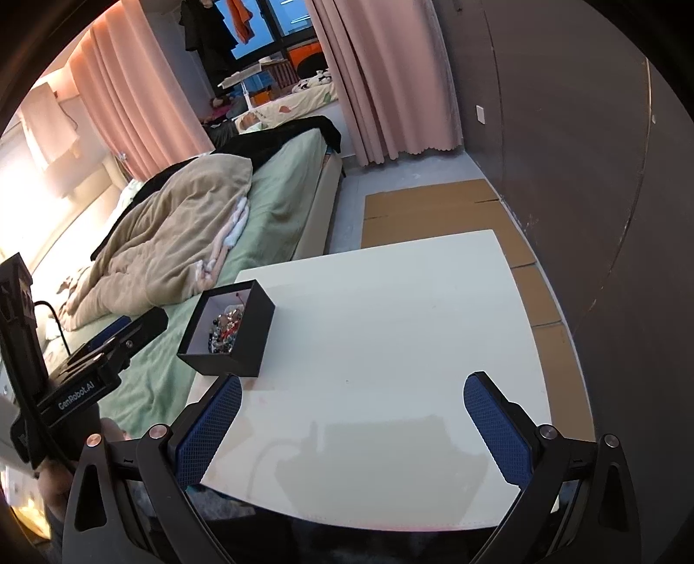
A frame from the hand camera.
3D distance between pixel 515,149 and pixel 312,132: 91.5cm
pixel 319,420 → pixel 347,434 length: 3.5cm
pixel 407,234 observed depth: 109.1cm
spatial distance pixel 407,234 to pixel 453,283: 82.5cm
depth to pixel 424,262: 35.0cm
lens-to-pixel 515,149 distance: 75.3cm
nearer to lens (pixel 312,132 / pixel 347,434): pixel 347,434
